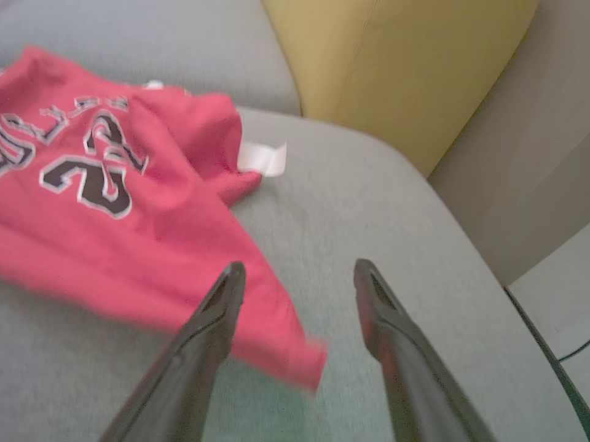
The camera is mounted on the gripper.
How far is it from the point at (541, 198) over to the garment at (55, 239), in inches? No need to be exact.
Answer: 26 in
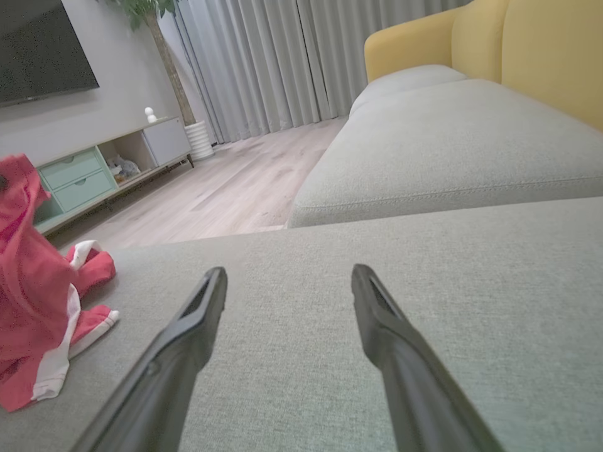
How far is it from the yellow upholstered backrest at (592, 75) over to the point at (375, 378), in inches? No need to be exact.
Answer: 31 in
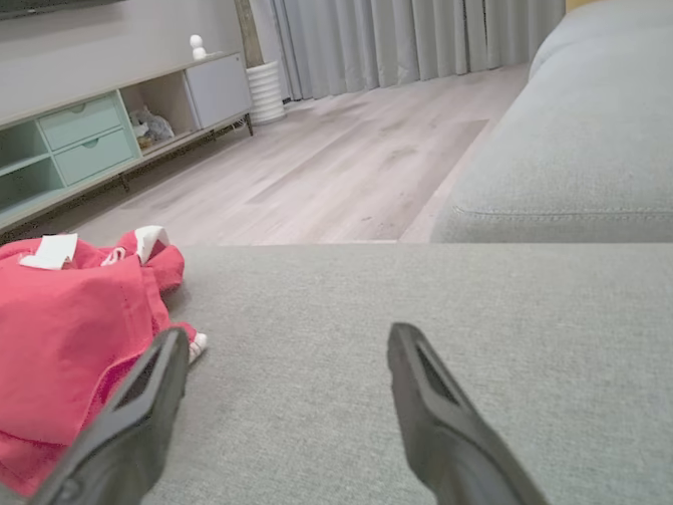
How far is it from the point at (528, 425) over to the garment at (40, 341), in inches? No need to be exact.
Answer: 9 in
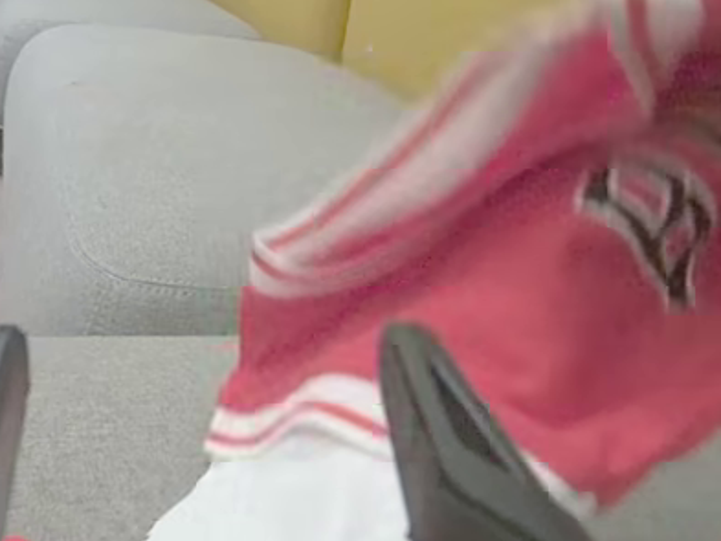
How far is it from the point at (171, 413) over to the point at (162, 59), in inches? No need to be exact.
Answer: 36 in
